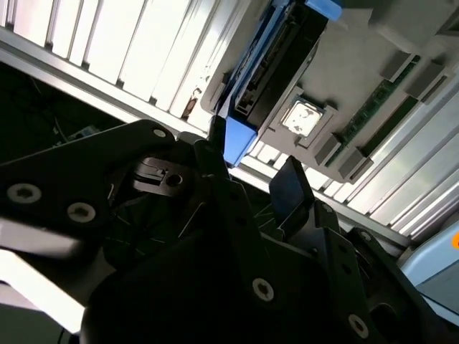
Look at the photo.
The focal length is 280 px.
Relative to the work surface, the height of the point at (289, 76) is fifteen centimetres.
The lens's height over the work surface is thirty-one centimetres.
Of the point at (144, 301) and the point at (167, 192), the point at (144, 301) is higher.
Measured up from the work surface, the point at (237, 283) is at twenty-seven centimetres.
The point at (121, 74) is zero centimetres above the work surface.
